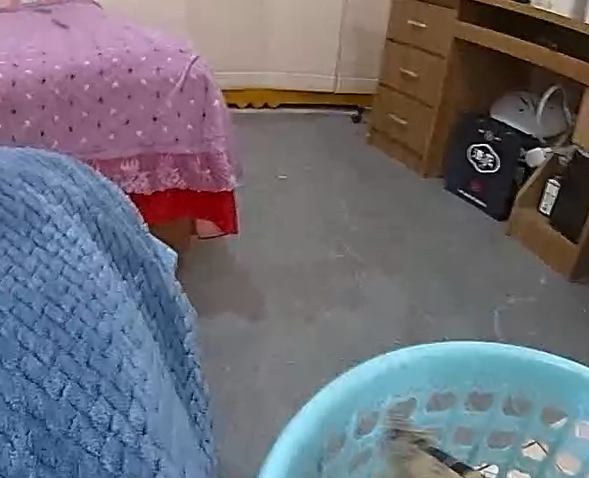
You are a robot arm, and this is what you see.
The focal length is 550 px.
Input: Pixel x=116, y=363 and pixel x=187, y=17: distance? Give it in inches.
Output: roughly 89.8 inches
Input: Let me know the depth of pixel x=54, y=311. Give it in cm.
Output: roughly 23.1 centimetres
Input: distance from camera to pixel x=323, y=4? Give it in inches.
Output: roughly 97.9 inches
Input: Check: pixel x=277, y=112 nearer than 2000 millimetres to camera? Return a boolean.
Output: false
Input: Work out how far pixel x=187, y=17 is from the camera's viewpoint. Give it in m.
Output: roughly 2.224 metres
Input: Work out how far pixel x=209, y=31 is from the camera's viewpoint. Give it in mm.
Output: roughly 2306 millimetres
